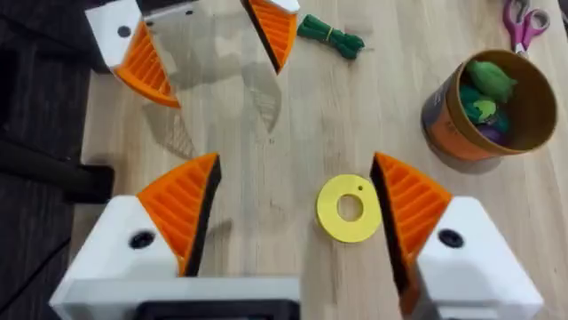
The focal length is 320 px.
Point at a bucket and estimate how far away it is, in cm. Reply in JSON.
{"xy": [529, 109], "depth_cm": 44.6}
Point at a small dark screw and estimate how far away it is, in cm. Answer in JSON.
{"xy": [450, 238], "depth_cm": 12.0}
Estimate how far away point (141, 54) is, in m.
0.270
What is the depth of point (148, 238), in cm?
12.3
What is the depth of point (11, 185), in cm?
117.1
